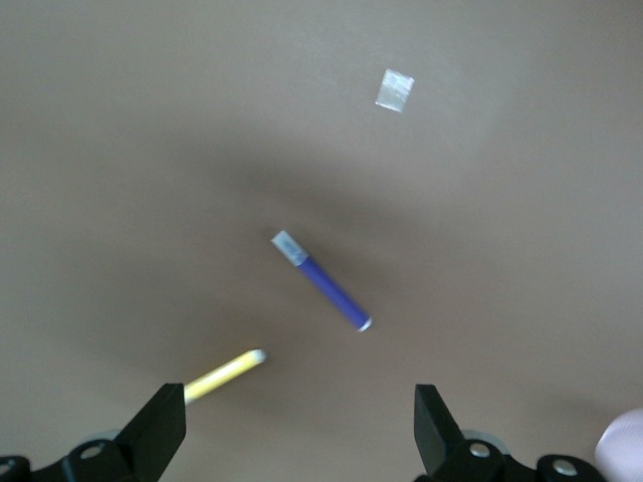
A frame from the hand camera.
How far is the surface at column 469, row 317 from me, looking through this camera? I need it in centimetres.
That's 40.6 centimetres.
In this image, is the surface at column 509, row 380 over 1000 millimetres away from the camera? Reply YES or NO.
NO
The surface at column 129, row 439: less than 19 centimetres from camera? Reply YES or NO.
YES
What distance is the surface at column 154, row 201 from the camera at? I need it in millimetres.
Close to 380 millimetres.
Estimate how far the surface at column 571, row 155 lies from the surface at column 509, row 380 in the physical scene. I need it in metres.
0.245 metres
